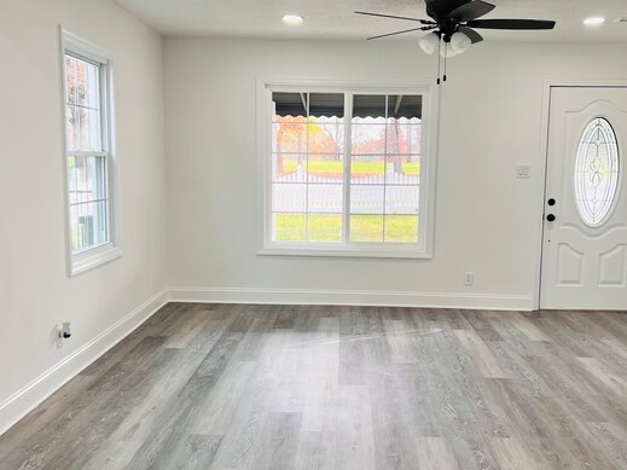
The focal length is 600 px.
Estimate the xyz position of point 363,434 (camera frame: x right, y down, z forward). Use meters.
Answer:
(0.26, 1.03, 3.10)

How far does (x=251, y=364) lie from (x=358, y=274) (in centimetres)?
205

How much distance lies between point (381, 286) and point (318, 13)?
104 inches

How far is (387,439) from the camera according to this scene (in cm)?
304

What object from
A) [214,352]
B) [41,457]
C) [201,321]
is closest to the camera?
[41,457]

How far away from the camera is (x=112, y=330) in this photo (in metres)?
4.61

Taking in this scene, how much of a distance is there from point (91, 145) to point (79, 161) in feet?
0.74

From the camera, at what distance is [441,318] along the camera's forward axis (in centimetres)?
552

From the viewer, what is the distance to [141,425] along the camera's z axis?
3183 mm

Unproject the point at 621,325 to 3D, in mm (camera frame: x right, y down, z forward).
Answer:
(2752, 809, 5312)

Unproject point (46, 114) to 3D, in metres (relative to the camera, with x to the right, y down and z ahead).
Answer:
(-1.54, -0.70, 3.52)

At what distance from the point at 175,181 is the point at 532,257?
11.7ft

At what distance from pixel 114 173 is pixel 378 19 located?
2381 mm

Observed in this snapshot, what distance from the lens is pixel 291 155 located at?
597 cm

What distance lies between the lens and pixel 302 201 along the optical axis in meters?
6.01

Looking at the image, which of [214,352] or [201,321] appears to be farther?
[201,321]

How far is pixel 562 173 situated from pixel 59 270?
449 cm

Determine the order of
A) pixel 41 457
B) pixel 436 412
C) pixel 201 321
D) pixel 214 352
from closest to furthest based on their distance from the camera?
pixel 41 457, pixel 436 412, pixel 214 352, pixel 201 321

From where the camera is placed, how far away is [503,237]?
5.80 meters

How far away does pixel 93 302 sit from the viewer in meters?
4.26

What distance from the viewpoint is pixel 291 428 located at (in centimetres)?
316

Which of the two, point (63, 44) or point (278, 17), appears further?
point (278, 17)

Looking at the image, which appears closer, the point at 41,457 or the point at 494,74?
the point at 41,457
